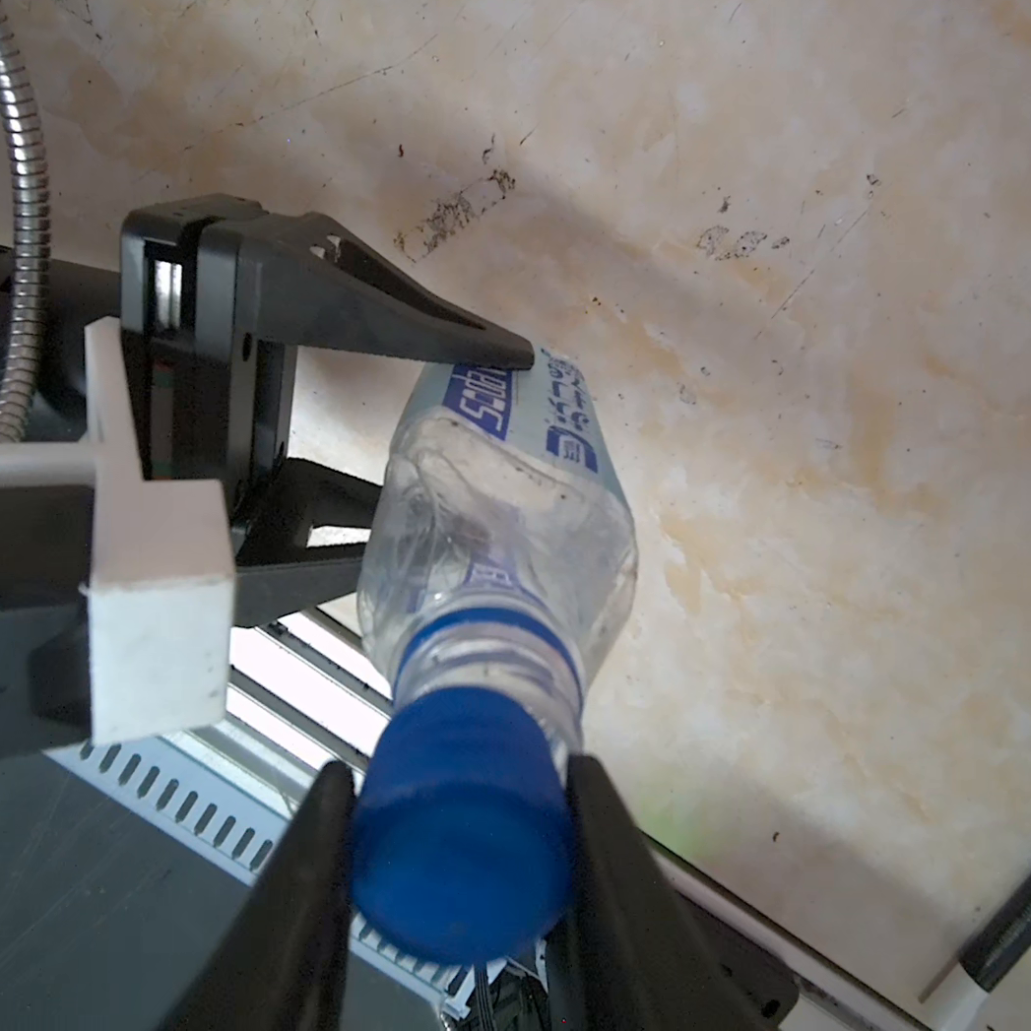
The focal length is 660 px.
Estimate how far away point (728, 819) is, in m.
0.332
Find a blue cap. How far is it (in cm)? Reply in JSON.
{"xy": [459, 823], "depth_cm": 7.4}
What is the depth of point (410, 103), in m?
0.287
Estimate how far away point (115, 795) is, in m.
0.329
